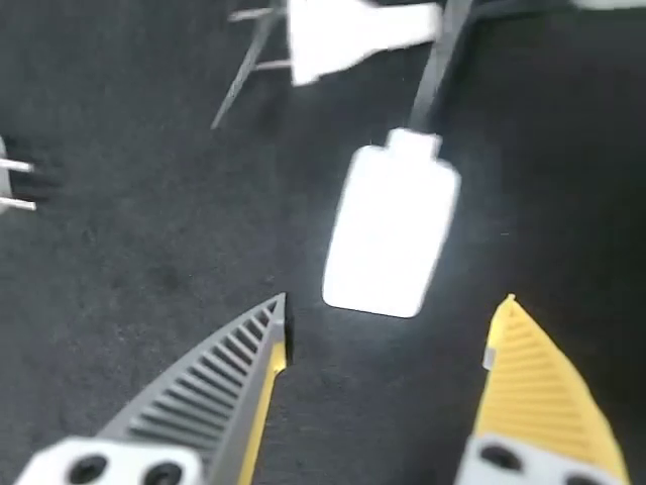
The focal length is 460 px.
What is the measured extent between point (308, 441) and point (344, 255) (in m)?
0.100

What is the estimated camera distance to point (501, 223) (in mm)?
153

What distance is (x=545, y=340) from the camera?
9.6cm

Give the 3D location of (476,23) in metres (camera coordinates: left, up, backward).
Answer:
(-0.046, 0.059, -0.128)

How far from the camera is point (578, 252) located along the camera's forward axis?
0.512 feet

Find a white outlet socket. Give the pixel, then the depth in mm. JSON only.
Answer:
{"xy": [393, 227], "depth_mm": 130}

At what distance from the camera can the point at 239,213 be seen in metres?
0.153

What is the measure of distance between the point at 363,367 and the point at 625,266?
98mm

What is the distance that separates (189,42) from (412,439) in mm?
169

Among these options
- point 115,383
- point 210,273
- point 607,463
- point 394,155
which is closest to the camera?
point 607,463

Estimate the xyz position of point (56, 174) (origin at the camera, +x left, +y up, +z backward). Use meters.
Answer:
(0.083, 0.020, -0.149)

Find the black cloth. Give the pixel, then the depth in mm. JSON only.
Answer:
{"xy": [152, 202], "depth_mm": 152}

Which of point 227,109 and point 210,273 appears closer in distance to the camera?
point 227,109

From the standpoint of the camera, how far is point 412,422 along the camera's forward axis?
187 millimetres

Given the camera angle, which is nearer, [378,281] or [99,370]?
[378,281]

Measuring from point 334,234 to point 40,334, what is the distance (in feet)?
0.388

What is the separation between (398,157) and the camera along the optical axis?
0.421 ft

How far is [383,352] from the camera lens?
174 millimetres

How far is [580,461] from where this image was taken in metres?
0.066
